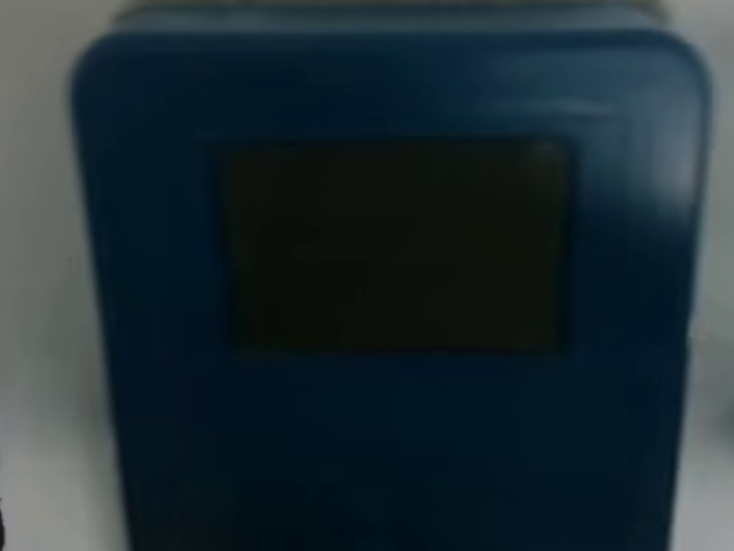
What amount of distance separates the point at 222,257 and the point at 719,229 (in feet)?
0.187

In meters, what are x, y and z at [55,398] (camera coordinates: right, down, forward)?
(-0.037, 0.014, 0.123)

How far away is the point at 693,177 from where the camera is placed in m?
0.082

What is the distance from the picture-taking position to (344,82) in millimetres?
79

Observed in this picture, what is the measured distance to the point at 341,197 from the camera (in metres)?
0.083

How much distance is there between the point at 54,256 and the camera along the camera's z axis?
116mm

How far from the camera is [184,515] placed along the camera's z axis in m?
0.095

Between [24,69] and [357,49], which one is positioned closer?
[357,49]

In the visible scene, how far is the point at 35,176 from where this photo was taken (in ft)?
0.371

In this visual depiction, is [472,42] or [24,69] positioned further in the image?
[24,69]

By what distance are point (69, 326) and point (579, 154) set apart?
6.6 centimetres

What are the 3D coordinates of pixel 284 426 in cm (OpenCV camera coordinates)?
(-0.7, 1.3, 9.1)

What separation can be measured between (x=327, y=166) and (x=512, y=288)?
0.019 meters

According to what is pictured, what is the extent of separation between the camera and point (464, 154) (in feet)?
0.267

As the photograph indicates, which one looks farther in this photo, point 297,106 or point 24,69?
point 24,69

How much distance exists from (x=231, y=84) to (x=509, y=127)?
2.2 centimetres

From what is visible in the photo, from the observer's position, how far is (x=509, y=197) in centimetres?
8.3

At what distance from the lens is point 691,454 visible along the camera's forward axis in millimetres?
121

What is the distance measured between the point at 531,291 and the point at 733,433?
4.8 centimetres

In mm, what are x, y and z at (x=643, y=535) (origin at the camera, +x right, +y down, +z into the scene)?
(25, 24, 95)
